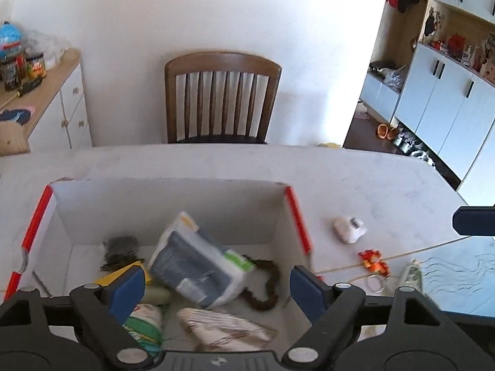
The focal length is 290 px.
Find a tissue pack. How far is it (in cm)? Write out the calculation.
Location: (196, 262)
Endpoints: (178, 293), (215, 245)
Size in the image = sqrt((215 - 178)**2 + (293 - 245)**2) = 61 px
Real size ~ 6.3 cm
Distance = focal length * real size / size in the image = 290 * 6.3 / 61 = 30.0 cm
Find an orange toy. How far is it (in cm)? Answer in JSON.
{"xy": [373, 260], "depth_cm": 37.2}
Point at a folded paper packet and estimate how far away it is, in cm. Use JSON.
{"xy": [225, 328], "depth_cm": 24.2}
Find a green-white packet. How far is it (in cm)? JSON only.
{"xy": [412, 276], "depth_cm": 35.2}
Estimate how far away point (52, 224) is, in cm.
29.4
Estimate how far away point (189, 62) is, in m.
0.960
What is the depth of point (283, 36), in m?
1.034
